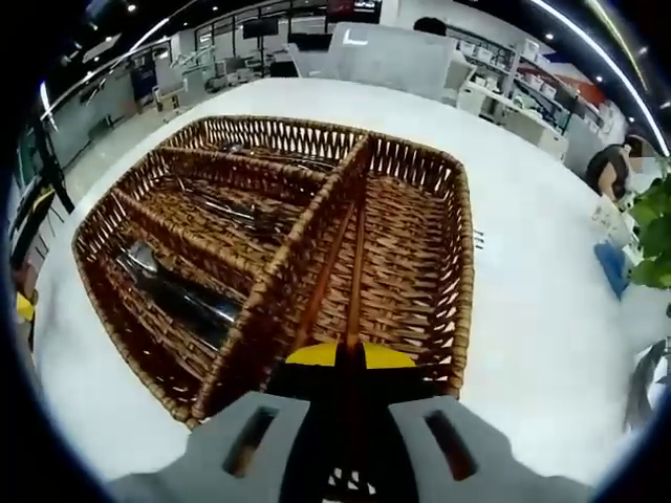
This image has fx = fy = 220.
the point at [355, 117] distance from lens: 0.362 metres
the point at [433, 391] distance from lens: 0.065 metres
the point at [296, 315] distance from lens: 0.130 metres
